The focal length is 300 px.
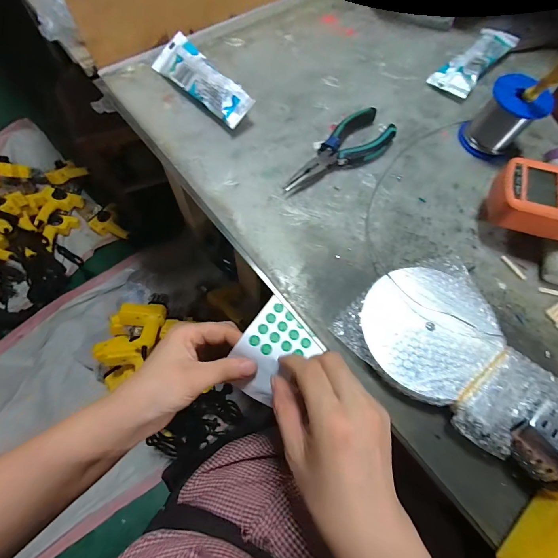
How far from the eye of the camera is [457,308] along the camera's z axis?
10.56 inches

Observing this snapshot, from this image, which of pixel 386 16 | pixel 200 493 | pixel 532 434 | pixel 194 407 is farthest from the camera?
pixel 194 407

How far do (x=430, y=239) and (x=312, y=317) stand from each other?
0.158 meters

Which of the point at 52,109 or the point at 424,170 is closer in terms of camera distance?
the point at 424,170

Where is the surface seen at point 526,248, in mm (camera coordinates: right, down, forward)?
(275, -34, 334)

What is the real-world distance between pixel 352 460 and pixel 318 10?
591 millimetres

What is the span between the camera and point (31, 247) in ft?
3.373

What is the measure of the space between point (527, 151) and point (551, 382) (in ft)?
0.992

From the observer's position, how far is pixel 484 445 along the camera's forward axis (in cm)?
23.1

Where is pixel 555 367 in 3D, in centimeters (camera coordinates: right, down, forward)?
(25.6, 8.2, 27.8)

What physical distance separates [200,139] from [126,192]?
2.990 ft

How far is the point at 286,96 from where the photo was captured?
39.0 cm

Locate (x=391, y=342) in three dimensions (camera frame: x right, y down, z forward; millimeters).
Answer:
(97, 55, 257)

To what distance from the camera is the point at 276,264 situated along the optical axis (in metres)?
0.299

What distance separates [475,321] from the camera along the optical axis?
26.3 centimetres

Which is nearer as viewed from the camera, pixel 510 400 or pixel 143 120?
pixel 510 400

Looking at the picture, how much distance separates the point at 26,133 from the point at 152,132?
4.134ft

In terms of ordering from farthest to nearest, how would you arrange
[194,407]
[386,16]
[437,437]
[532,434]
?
1. [194,407]
2. [386,16]
3. [437,437]
4. [532,434]

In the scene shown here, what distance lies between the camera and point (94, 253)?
1.131 m

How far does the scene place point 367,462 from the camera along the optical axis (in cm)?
17.9

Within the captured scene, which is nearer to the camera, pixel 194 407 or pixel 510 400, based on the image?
pixel 510 400

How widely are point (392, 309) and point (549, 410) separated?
0.127m

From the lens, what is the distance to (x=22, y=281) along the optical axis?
3.423ft
